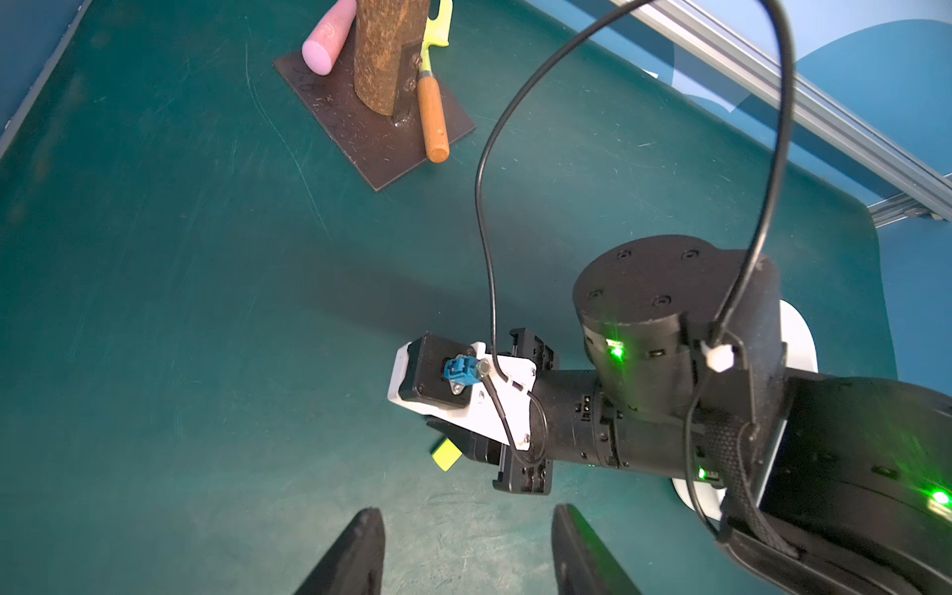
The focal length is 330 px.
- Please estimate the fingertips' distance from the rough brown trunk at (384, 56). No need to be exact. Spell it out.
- thirty-one centimetres
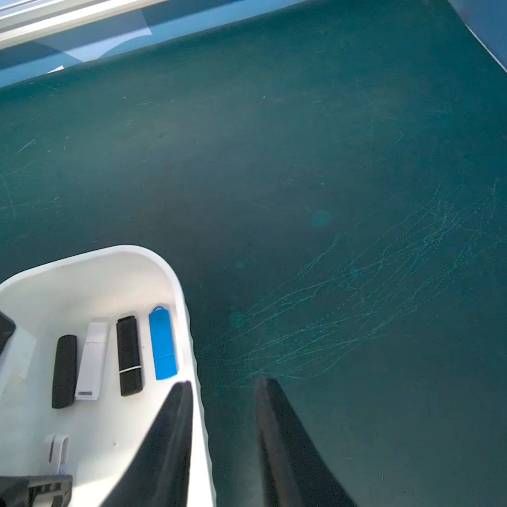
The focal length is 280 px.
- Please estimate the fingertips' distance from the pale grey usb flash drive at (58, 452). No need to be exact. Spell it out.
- twenty centimetres
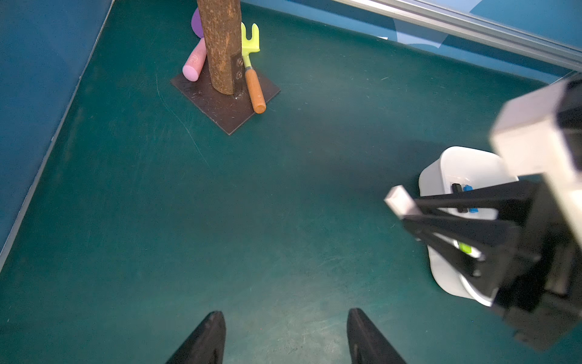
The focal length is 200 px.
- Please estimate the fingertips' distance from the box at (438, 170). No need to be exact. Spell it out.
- thirty-seven centimetres
